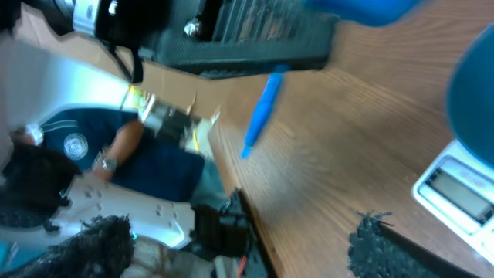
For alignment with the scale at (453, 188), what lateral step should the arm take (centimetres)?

22.5 to the right

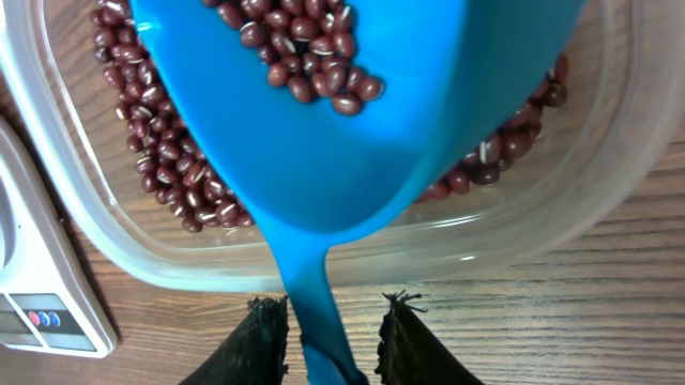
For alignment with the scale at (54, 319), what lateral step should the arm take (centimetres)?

21.3 to the left

